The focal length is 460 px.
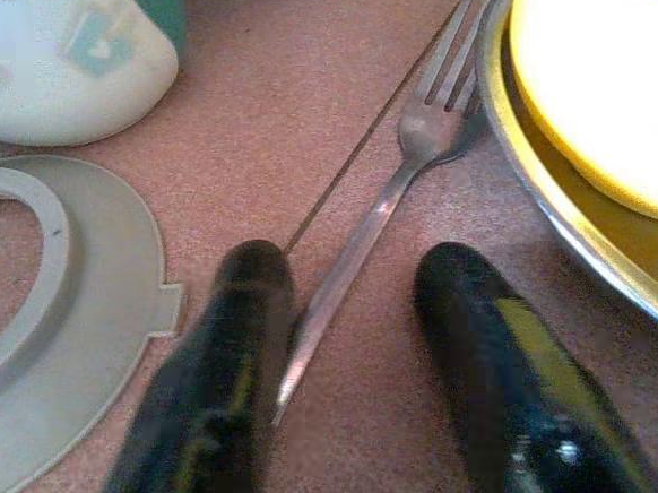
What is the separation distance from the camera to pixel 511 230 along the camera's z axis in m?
0.116

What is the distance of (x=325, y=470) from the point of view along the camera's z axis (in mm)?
90

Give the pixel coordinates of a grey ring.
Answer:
(29,310)

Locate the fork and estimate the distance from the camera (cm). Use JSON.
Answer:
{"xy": [386, 212], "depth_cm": 12.1}

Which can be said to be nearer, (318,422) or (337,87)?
(318,422)

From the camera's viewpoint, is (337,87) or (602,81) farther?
(337,87)

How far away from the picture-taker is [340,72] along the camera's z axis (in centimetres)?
15.2

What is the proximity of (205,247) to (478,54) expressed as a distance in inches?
3.29

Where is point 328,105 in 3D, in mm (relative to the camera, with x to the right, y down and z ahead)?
(0, -45, 144)

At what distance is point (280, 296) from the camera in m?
0.093

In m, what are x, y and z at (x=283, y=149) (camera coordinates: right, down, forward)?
(-0.014, -0.029, 0.135)

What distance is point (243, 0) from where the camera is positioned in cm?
17.6

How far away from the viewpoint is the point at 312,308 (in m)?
0.107

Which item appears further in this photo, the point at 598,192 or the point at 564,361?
the point at 598,192

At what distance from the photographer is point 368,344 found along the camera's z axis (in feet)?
0.337

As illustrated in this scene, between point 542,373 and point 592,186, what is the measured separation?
6.2 cm

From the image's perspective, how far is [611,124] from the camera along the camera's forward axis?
0.089 meters

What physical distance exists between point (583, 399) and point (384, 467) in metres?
0.043

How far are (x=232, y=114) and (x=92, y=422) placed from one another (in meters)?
0.094

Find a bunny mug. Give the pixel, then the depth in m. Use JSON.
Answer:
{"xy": [58, 49], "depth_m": 0.097}
